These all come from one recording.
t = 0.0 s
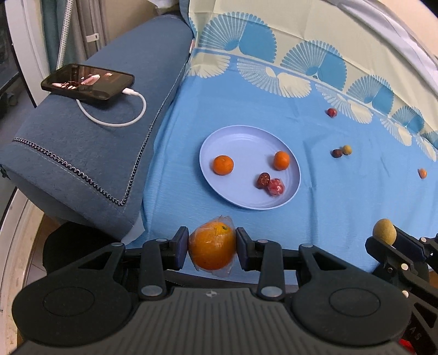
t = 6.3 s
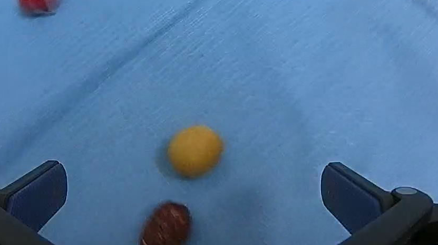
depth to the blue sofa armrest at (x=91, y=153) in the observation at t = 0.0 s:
21.1 cm.
